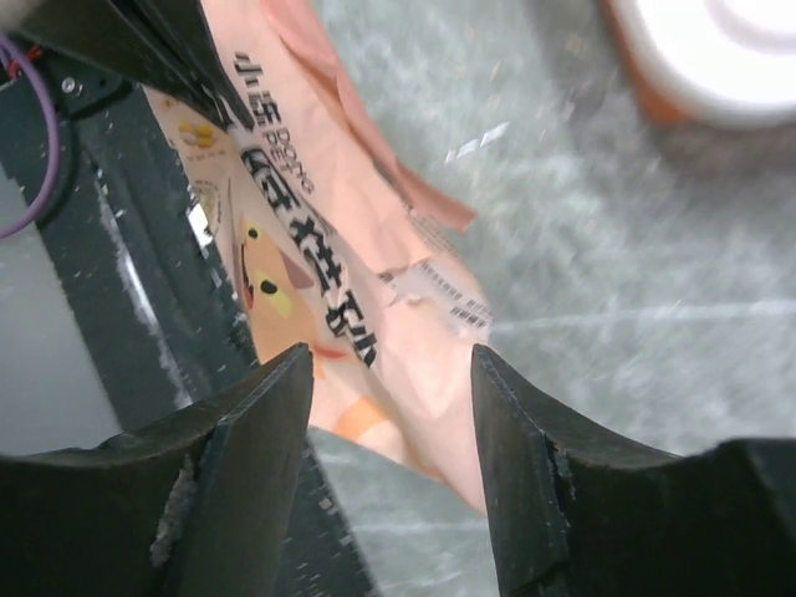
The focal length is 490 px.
### Please say if the bag at x=341, y=264 is on the left or right of the tool. Reply in plain English.
I'm going with left.

### From the tips of the fingers, how far forward along the approach axis is the bag at x=341, y=264? Report lengths in mm. Roughly is fine. Reply in plain English.
58 mm along the approach axis.

